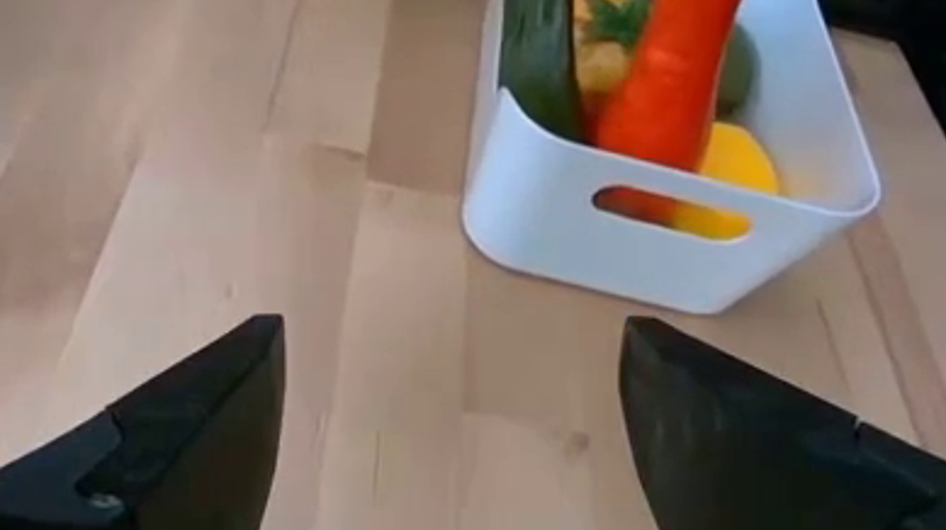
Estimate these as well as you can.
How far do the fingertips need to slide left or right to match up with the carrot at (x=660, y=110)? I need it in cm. About 8.9 centimetres right, I think.
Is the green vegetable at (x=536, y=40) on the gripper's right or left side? That's right.
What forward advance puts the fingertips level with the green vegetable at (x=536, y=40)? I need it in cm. 20.5 centimetres ahead.
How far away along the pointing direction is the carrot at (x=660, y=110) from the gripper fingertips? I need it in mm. It's 171 millimetres.
